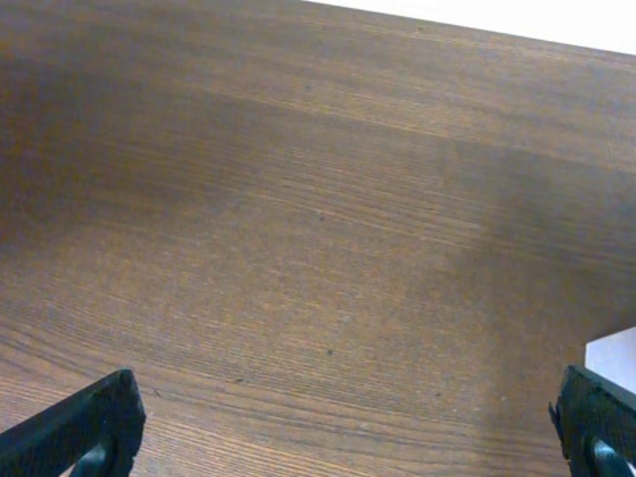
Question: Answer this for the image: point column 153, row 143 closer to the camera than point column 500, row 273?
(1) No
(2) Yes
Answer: 1

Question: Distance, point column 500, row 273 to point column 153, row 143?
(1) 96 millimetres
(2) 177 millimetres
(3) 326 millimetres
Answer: 3

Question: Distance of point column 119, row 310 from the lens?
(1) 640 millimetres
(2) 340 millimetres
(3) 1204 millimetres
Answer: 2

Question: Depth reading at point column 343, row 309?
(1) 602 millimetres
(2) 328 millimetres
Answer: 2

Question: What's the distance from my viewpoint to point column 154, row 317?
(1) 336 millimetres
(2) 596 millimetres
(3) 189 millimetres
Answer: 1

